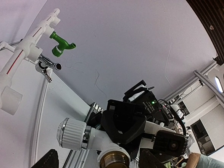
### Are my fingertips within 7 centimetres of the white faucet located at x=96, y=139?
yes

